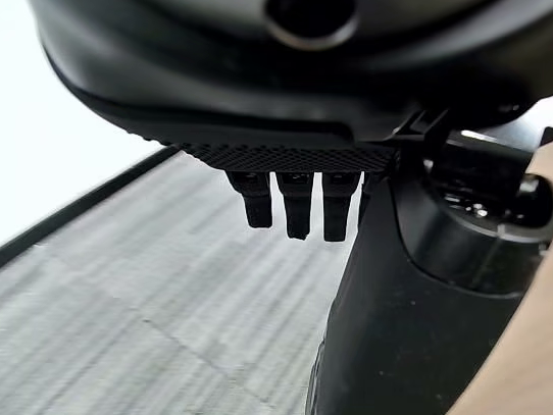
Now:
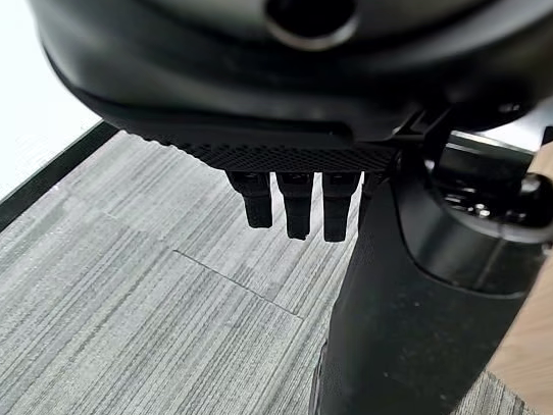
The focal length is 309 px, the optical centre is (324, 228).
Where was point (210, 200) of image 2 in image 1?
[193, 268]
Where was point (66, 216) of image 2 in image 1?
[44, 277]
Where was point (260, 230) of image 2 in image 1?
[239, 303]
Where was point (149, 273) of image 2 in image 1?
[115, 345]
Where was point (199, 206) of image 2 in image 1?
[180, 274]
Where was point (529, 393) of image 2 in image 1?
out of view
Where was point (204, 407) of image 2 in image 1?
out of view
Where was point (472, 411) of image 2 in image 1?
out of view
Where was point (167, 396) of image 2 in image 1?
out of view
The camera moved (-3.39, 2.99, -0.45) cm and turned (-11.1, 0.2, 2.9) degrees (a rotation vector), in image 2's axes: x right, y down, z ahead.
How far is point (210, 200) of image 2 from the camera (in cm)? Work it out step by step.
Same point in image 1: (193, 268)
Lens distortion: small
Without the rotation = (193, 268) rotated by (11.1, -0.2, -2.9) degrees = (193, 214)
Disparity in x = 193 - 210 = -17 px
Pixels from centre = 193 - 324 = -131 px
Depth = (focal length * move right - pixels from centre * move ahead) / disparity = (309 * (-3.39) - (-131) * (-0.45)) / (-17) = (-1047.51 - 58.95) / (-17) = -1106.46 / (-17) = 65.1 cm
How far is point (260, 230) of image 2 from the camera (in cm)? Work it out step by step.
Same point in image 1: (239, 303)
Lens distortion: small
Without the rotation = (239, 303) rotated by (11.1, -0.2, -2.9) degrees = (243, 246)
Disparity in x = 243 - 260 = -17 px
Pixels from centre = 243 - 324 = -81 px
Depth = (focal length * move right - pixels from centre * move ahead) / disparity = (309 * (-3.39) - (-81) * (-0.45)) / (-17) = (-1047.51 - 36.45) / (-17) = -1083.96 / (-17) = 63.8 cm
